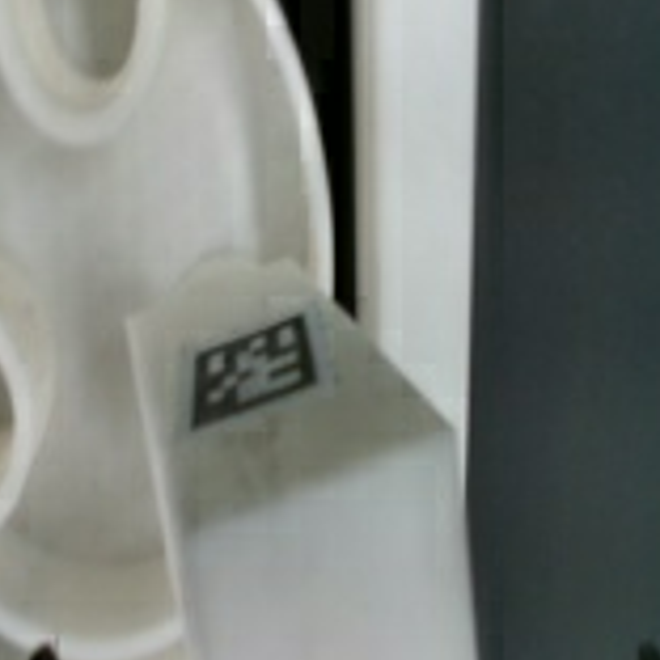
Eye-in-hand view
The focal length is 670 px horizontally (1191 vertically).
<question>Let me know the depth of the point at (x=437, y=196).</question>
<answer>roughly 13.7cm</answer>
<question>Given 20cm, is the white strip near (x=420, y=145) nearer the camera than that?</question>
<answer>yes</answer>
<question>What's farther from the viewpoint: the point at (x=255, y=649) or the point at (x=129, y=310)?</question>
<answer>the point at (x=129, y=310)</answer>
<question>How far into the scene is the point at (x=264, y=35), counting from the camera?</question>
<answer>roughly 14.2cm</answer>
